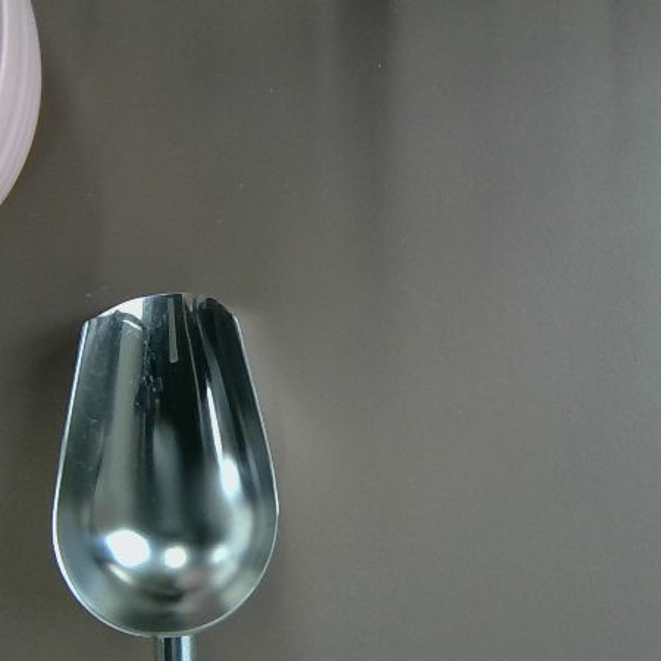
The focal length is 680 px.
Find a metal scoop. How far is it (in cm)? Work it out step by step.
Pixel: (163, 522)
Opposite edges: (148, 635), (196, 296)
Apparent span = √((196 - 148)² + (635 - 296)²) = 342 px
Physical span ≈ 14.7 cm
Depth = focal length × physical span / apparent span = 680 × 14.7 / 342 = 29.2 cm
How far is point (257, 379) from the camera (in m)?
0.323
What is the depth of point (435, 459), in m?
0.323
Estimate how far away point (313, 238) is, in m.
0.317
